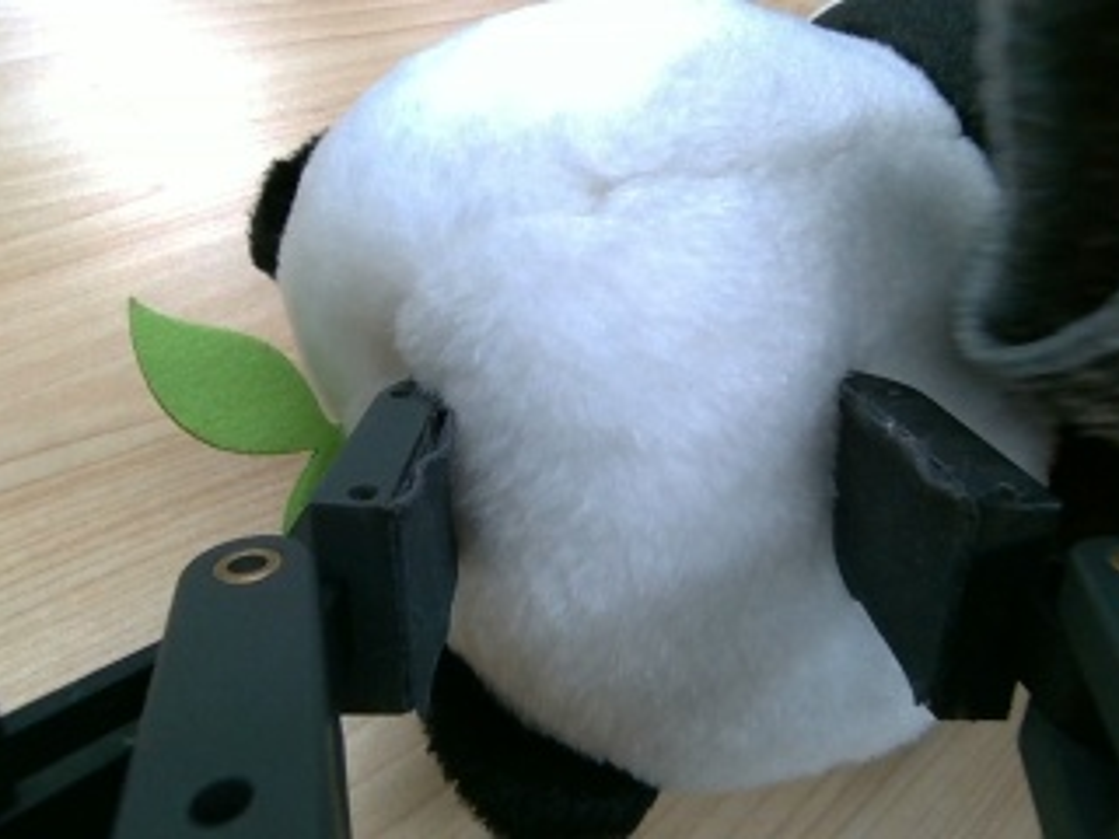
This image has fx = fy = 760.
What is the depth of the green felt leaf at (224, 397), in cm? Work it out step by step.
Physical size ≈ 2.9 cm
Edges: (190, 433), (272, 347)
Size in pixels = √((272 - 190)² + (433 - 347)²) = 119 px
Distance from the camera = focal length · physical size / size in pixels = 760 · 2.9 / 119 = 18.5 cm
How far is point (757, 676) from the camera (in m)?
0.090
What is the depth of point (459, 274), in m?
0.091
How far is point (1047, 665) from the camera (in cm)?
6.2
